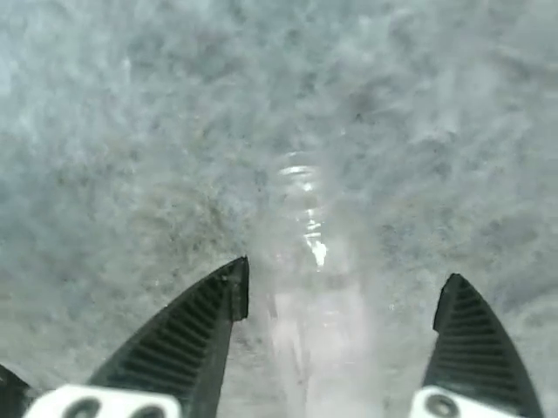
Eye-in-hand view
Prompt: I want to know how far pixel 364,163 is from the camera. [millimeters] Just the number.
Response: 134

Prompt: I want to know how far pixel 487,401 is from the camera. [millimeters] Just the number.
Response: 76

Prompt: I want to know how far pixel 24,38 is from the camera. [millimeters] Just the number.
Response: 118

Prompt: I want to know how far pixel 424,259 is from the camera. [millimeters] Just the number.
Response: 153

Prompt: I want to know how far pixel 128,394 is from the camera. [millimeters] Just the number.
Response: 74

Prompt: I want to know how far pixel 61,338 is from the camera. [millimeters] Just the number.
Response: 187

